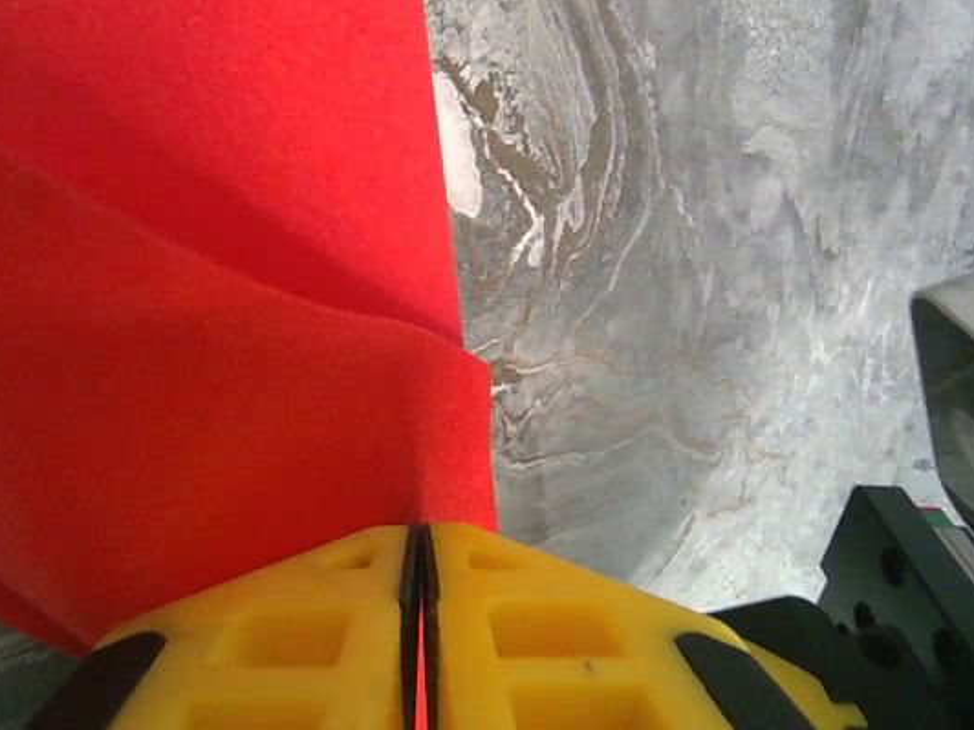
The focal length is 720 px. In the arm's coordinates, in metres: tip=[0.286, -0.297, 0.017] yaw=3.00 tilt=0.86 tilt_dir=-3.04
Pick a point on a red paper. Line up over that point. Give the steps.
Red paper: pixel (143, 311)
Where the gripper would land: (385, 544)
Offset right in the image ≈ -0.031 m
Offset up in the image ≈ 0.039 m
Image right, in the arm's axes = (cos(yaw), sin(yaw)) = (cos(3.00), sin(3.00)) = (-0.990, 0.141)
Image up, in the arm's axes = (-sin(yaw), cos(yaw)) = (-0.141, -0.990)
Move = offset right · image right + offset up · image up = -0.031 · (-0.990, 0.141) + 0.039 · (-0.141, -0.990) = (0.025, -0.043) m
Goal = tip + move = (0.286, -0.297) + (0.025, -0.043) = (0.311, -0.340) m
Length of the move = √(0.025² + (-0.043)²) = 0.050 m
Lined up before the move (within 0.02 m)? 0.050 ≥ 0.02, so no
